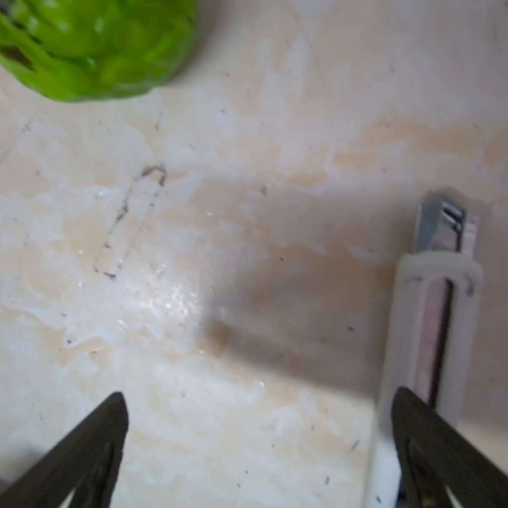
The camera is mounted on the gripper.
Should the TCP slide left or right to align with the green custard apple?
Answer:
left
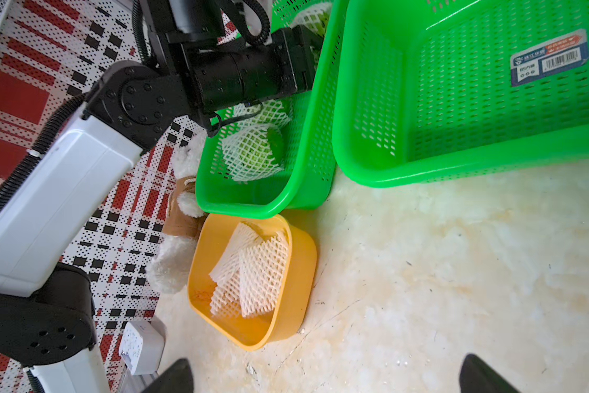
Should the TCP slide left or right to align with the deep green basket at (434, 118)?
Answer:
right
